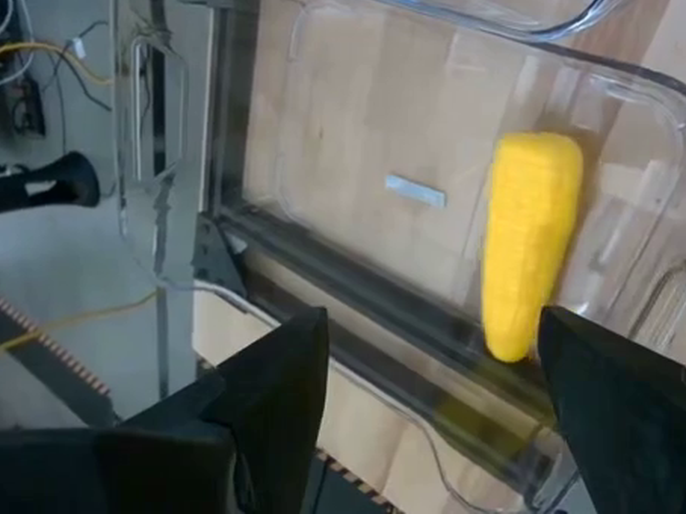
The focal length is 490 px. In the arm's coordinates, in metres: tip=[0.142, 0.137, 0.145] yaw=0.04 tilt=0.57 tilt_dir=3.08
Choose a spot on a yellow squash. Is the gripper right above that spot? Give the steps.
Yellow squash: pixel (528, 242)
Going straight down, the gripper lands at: (587, 204)
Error right in the image ~ -0.020 m
Error up in the image ~ -0.015 m
Image right, in the arm's axes = (cos(yaw), sin(yaw)) = (cos(0.04), sin(0.04)) = (0.999, 0.040)
Image up, in the arm's axes = (-sin(yaw), cos(yaw)) = (-0.040, 0.999)
Move = error right * image right + error up * image up = -0.020 * (0.999, 0.040) + (-0.015) * (-0.040, 0.999) = (-0.019, -0.016) m
Target = tip + move = (0.142, 0.137) + (-0.019, -0.016) = (0.123, 0.121) m
Distance to move = sqrt((-0.019)**2 + (-0.016)**2) = 0.025 m
Lined up (within 0.02 m)? 0.025 >= 0.02, so no
